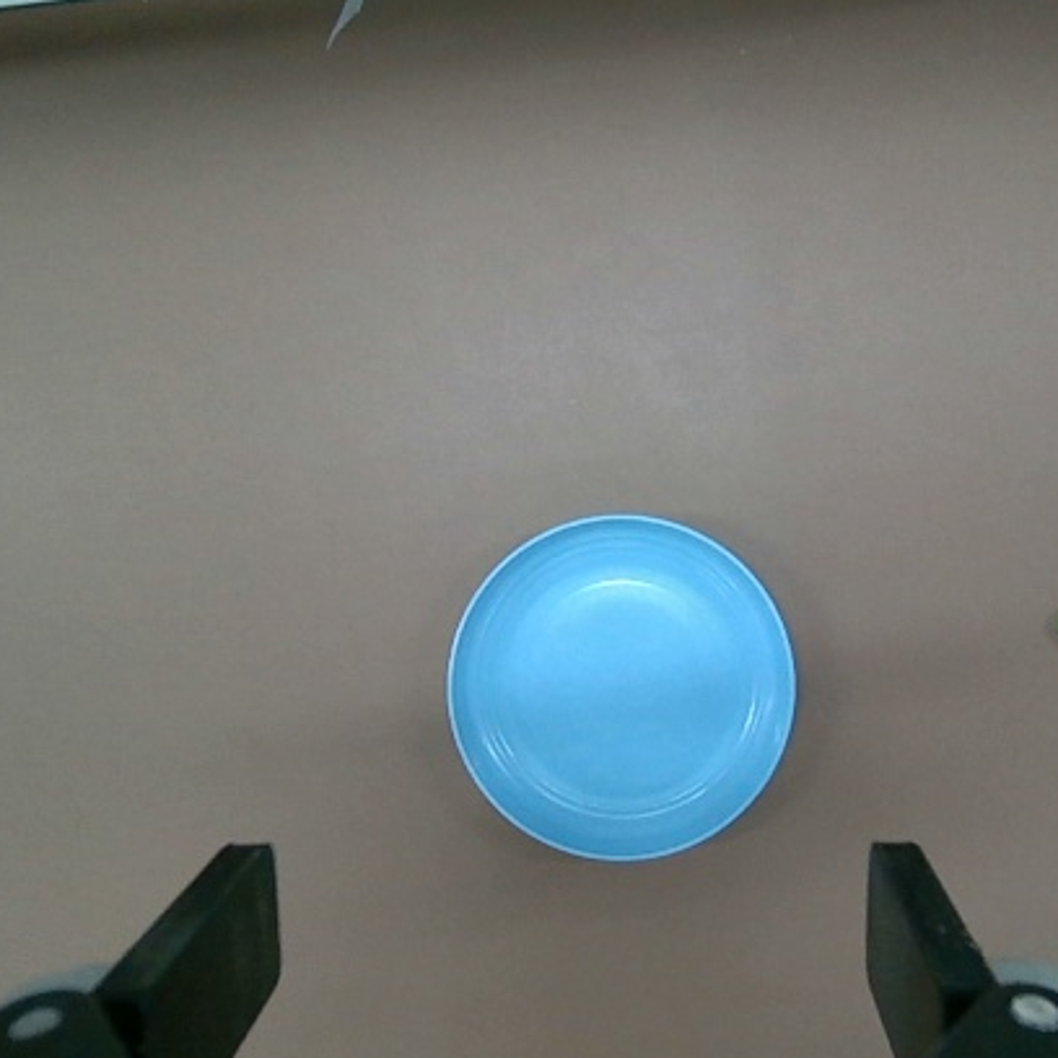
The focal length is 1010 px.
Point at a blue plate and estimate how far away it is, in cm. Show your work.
Position in the image: (621, 683)
Edge pixels: (449, 688), (794, 688)
Span in pixels = 794 − 449 = 345 px
Actual span ≈ 19.7 cm
Distance = focal length × actual span ÷ span in pixels = 1010 × 19.7 ÷ 345 = 57.7 cm
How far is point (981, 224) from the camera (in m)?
0.595
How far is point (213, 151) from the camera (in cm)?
59.7
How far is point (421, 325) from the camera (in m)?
0.596
